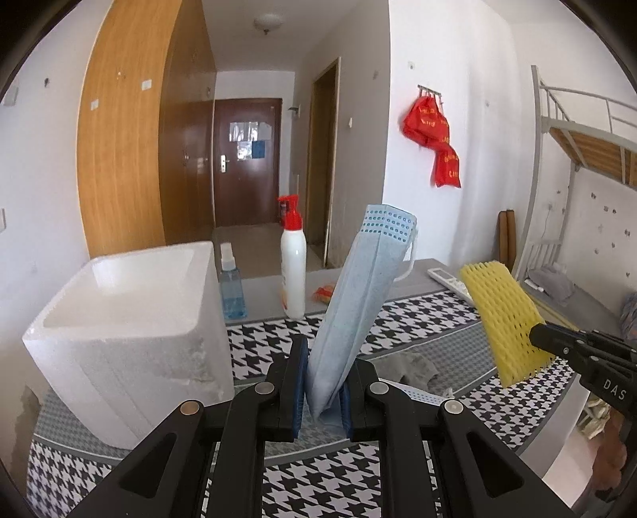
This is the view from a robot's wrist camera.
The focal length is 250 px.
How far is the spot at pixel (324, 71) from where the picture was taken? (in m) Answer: 1.819 metres.
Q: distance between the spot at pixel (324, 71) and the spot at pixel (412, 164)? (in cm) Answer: 154.9 centimetres.
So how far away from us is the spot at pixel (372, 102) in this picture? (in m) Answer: 1.257 metres.
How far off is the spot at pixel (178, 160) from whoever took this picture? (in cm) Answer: 140.0 centimetres.
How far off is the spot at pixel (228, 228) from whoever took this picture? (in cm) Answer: 351.0 centimetres.
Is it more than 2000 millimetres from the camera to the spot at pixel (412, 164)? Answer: No.
